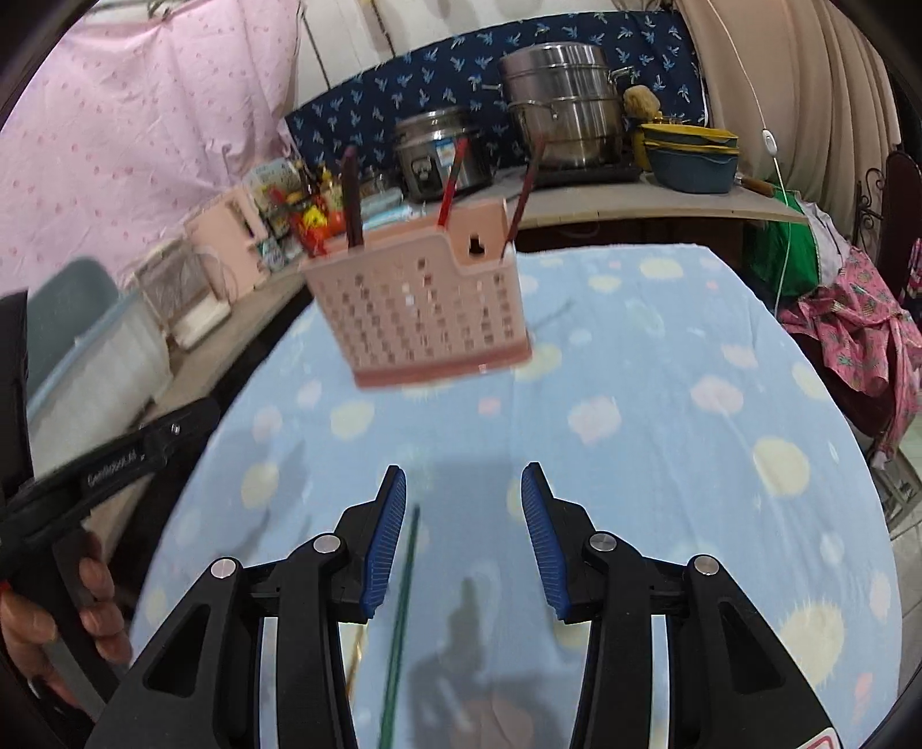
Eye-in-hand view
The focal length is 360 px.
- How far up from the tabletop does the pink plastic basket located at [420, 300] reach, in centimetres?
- 13.9 cm
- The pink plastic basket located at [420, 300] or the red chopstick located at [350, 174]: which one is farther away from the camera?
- The pink plastic basket
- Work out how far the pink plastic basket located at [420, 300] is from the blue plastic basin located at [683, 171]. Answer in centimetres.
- 66.0 cm
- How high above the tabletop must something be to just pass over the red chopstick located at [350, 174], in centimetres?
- 21.2 cm
